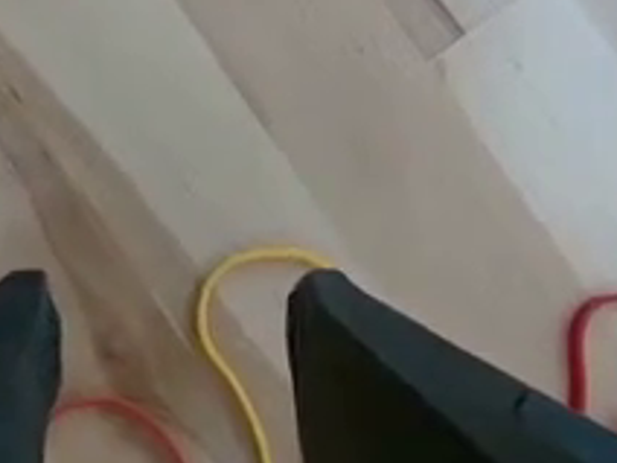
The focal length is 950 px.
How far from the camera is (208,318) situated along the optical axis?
0.214 meters

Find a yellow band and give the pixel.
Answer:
(254, 365)

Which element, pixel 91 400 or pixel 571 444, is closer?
pixel 571 444

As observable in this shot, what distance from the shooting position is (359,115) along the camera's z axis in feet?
0.758

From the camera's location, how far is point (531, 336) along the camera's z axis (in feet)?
0.783

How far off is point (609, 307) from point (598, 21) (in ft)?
0.231

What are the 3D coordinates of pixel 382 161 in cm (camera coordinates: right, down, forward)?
(1.6, -1.7, 23.2)

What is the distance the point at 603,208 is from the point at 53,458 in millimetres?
143

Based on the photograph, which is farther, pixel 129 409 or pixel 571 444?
pixel 129 409

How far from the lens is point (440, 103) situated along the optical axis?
238 millimetres

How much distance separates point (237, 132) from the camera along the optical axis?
0.221m

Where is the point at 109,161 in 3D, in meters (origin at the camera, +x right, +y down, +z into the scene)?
(-0.045, -0.016, 0.210)

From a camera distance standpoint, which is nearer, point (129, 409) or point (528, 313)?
point (129, 409)

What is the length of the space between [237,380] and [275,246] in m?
0.031

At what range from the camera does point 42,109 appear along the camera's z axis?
0.678ft

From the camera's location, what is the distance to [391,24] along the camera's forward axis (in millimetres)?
236

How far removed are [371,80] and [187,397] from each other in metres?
0.086

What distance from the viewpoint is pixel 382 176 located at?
231 millimetres
